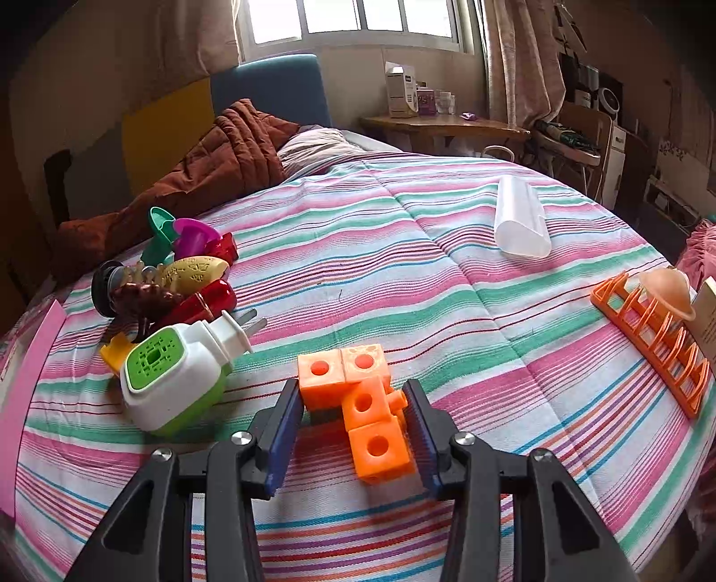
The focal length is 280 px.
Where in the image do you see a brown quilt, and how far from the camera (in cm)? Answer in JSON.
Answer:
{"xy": [215, 170], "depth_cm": 36.3}

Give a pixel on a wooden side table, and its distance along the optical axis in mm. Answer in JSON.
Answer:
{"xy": [443, 123], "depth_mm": 683}

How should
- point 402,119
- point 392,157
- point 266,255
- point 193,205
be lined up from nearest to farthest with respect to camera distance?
point 266,255 < point 193,205 < point 392,157 < point 402,119

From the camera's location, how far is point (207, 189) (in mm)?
354

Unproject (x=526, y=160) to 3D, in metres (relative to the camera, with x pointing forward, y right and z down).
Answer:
(1.103, 0.955, -0.829)

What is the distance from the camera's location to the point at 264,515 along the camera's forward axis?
0.089m

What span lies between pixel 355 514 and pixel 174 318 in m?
0.166

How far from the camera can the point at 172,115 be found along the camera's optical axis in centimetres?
59.7

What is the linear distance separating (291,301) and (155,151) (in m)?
0.941

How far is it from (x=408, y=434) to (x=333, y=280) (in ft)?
0.427

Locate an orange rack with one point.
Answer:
[654, 340]

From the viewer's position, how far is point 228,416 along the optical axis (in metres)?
0.129

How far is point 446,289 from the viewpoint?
0.177 meters

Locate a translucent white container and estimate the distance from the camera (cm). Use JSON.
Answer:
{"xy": [522, 220], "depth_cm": 19.2}

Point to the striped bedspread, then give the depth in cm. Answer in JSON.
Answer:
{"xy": [403, 269], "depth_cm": 19.9}

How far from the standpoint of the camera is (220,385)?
124 millimetres

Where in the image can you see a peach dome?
[667,291]

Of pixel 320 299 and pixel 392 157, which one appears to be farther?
pixel 392 157

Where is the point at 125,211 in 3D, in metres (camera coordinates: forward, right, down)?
(0.312, -0.367, -0.165)

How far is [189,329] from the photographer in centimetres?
12.6

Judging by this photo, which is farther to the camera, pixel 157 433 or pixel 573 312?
pixel 573 312

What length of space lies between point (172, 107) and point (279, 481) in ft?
3.535

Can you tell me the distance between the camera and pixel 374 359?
0.395ft
